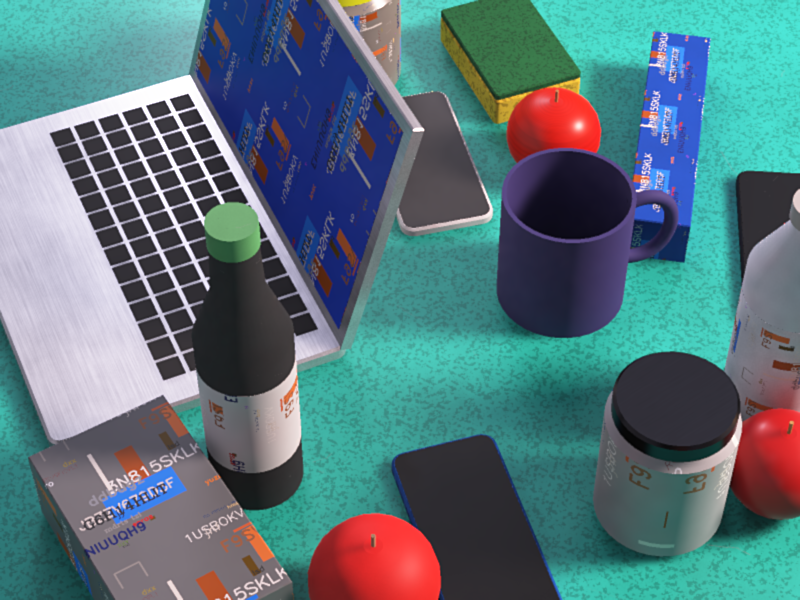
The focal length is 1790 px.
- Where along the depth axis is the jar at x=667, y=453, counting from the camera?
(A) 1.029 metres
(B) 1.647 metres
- A
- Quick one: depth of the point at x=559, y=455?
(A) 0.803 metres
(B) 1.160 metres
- B
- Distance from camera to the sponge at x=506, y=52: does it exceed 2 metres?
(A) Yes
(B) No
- B
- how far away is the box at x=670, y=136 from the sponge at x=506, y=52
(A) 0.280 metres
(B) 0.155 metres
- B
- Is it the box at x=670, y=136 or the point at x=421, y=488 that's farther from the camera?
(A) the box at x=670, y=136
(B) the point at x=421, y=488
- A
